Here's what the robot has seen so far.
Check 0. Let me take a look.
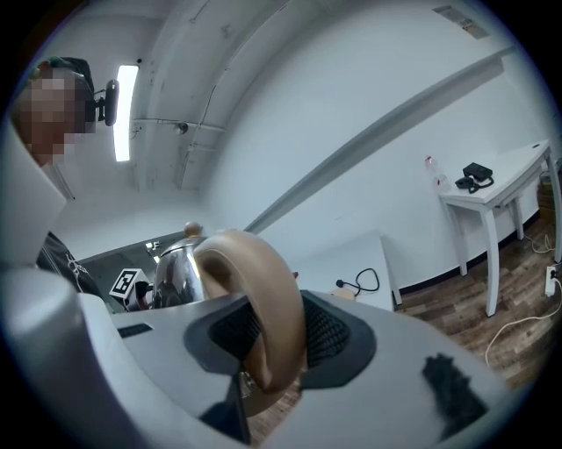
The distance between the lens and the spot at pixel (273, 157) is 1.34 m.
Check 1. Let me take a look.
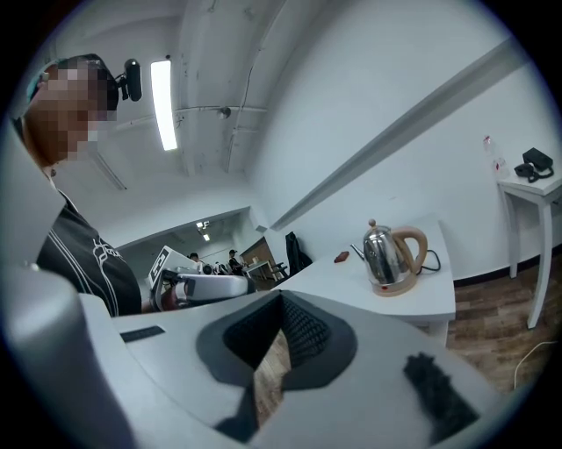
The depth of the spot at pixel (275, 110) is 1.58 m.
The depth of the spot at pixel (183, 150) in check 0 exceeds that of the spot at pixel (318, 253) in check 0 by 0.43 m.
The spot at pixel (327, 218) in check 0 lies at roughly 1.28 m from the camera.
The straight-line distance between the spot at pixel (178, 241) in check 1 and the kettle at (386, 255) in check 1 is 6.41 m.
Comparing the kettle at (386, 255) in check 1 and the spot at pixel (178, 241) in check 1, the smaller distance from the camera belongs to the kettle at (386, 255) in check 1.
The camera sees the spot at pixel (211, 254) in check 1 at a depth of 4.95 m.
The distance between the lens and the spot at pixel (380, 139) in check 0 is 0.83 m.
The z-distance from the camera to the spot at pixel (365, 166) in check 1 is 1.08 m.
